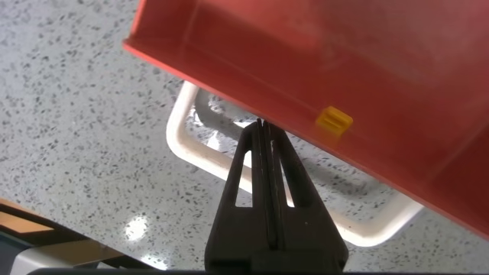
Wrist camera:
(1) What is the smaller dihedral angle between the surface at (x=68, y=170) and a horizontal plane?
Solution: 0°.
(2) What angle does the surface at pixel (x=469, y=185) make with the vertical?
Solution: 6°.
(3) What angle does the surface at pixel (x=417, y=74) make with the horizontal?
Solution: 5°.
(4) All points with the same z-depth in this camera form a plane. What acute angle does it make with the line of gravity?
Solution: 69°.
